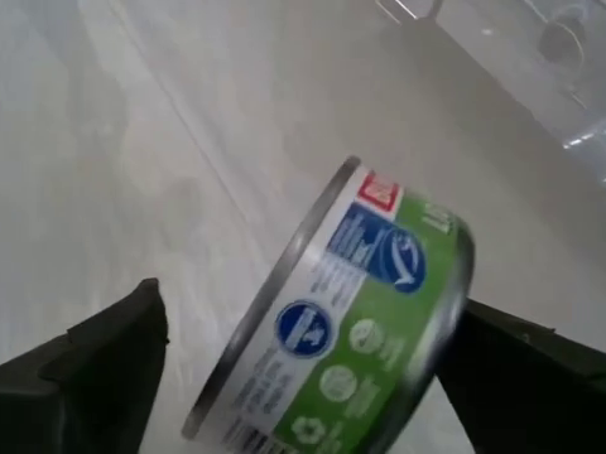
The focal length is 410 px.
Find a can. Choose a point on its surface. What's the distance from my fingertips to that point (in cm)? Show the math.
Where the fingertips would meet: pixel (299, 299), depth ~ 10.9 cm
Can: pixel (322, 376), depth ~ 7.7 cm
Forward = object depth - fingertip depth = 7.7 - 10.9 = -3.2 cm
Right of the fingertips ~ 0.1 cm
Down from the fingertips ~ 0.9 cm
Total distance = sqrt(forward**2 + right**2 + down**2) = sqrt((-3.2)**2 + 0.1**2 + 0.9**2) = 3.3 cm
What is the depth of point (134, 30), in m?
0.231
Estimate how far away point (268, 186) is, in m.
0.188
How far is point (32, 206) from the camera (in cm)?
17.5
